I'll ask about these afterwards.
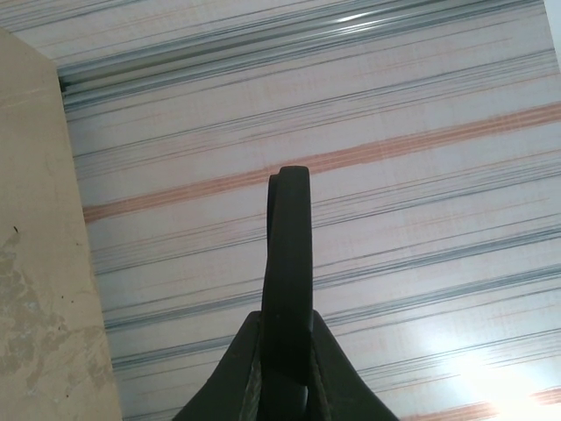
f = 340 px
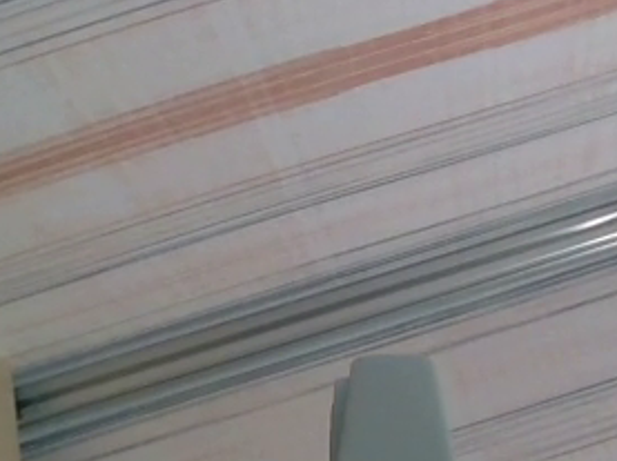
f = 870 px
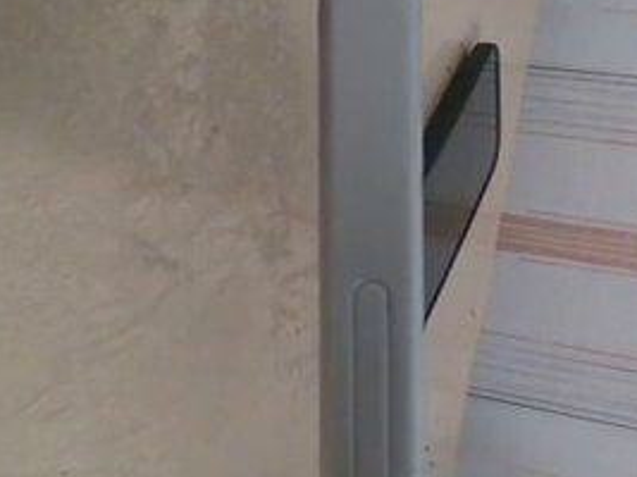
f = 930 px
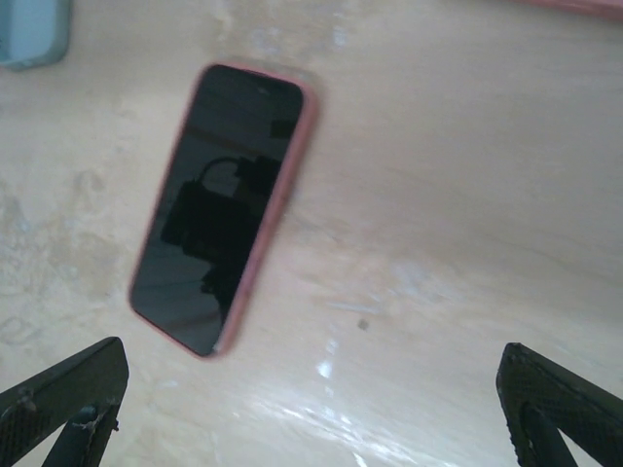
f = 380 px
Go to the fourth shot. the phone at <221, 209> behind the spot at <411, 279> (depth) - 0.03 meters
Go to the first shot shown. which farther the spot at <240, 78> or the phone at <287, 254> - The spot at <240, 78>
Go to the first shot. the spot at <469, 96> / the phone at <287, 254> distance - 0.72 meters
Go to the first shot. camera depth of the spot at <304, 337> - 0.08 meters
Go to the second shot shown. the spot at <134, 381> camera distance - 0.79 meters
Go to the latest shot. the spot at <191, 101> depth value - 0.21 meters
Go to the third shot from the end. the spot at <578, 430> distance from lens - 0.72 meters
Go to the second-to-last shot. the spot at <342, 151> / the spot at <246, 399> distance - 0.21 meters
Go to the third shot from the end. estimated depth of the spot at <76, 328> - 0.74 meters
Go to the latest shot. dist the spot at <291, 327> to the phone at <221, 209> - 0.07 meters
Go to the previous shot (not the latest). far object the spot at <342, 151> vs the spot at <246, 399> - The spot at <246, 399>
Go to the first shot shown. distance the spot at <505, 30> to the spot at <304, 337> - 0.83 meters
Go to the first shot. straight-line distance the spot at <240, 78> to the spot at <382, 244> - 0.43 meters
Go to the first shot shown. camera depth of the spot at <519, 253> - 0.65 meters
